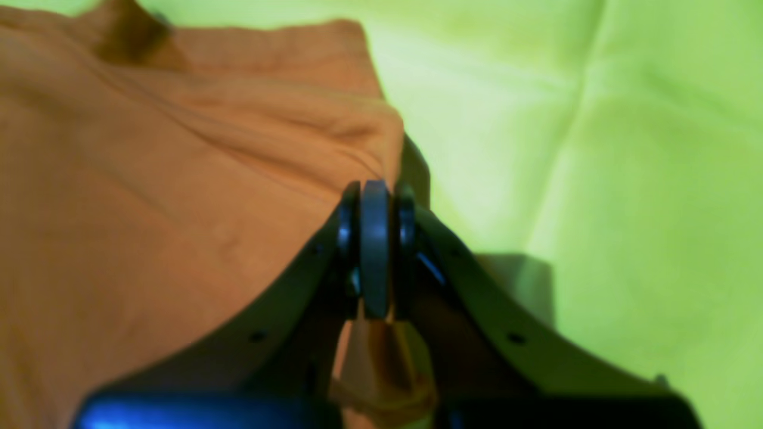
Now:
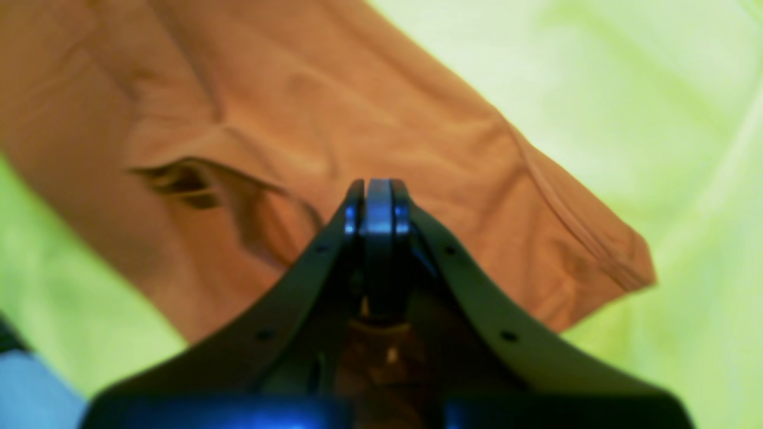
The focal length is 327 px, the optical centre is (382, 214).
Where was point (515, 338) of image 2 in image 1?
on the gripper
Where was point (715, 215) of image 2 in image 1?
hidden
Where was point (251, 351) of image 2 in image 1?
on the gripper
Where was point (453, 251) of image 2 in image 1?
on the gripper
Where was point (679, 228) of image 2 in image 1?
hidden
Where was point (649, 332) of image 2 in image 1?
out of view
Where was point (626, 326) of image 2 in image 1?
out of view
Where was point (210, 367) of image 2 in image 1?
on the gripper
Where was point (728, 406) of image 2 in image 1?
out of view
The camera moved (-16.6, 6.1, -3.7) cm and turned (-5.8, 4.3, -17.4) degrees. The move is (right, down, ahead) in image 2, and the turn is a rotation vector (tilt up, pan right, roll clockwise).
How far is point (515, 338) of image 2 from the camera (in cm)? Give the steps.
Same point in image 1: it moves with the camera, so can't triangulate
Depth by eye ≈ 5.9 cm
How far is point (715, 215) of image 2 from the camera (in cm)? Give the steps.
Same point in image 1: hidden, so can't triangulate
Depth by eye ≈ 20.1 cm
